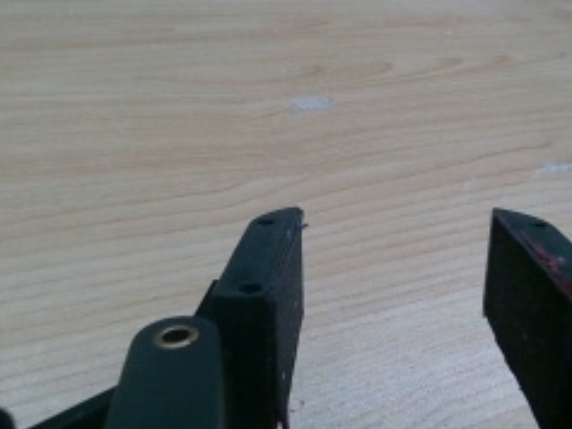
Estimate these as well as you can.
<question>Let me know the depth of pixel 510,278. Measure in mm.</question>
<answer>87 mm</answer>
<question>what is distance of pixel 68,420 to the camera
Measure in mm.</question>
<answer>65 mm</answer>
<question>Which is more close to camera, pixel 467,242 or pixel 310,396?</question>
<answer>pixel 310,396</answer>
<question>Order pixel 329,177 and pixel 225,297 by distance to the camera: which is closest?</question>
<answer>pixel 225,297</answer>
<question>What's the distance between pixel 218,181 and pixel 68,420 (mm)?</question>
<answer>155 mm</answer>
